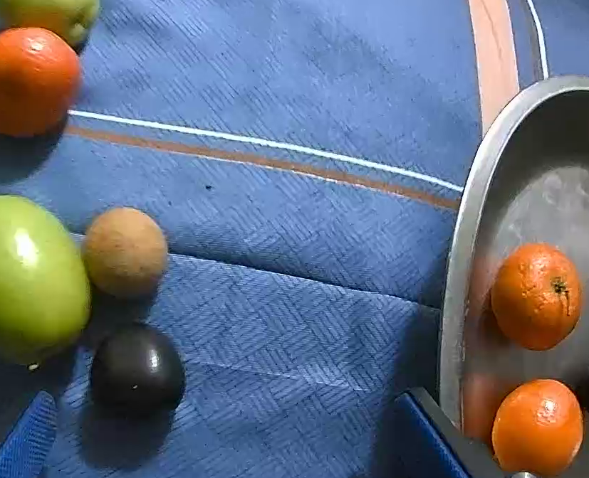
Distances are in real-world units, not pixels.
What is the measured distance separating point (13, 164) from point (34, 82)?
3.5 centimetres

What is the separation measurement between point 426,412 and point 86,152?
0.134 meters

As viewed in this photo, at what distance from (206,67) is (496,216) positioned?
0.122 m

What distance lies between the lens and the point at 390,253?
14.7cm

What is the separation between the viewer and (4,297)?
0.092 metres

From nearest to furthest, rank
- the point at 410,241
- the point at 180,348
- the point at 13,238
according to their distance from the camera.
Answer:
the point at 13,238 < the point at 180,348 < the point at 410,241

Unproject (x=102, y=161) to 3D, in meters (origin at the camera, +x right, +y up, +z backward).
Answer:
(-0.065, 0.027, -0.138)

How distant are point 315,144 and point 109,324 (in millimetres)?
92

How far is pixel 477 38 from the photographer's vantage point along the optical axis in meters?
0.178

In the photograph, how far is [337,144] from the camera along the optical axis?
15.4cm

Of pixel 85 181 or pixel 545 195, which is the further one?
pixel 545 195

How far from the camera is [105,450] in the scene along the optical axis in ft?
0.380

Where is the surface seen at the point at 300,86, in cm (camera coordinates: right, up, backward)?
(0.4, 5.7, -15.7)

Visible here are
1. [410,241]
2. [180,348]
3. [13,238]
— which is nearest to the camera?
[13,238]

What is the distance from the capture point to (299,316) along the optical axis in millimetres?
138

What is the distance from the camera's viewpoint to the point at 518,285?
0.133 meters

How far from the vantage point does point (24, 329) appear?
0.094 m

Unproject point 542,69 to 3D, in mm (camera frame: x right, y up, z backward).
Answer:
(128, 86, -184)

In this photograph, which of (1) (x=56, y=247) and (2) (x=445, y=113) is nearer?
(1) (x=56, y=247)

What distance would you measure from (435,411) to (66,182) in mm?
134

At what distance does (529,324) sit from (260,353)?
0.090 meters

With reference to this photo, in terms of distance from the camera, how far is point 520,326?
0.132 metres
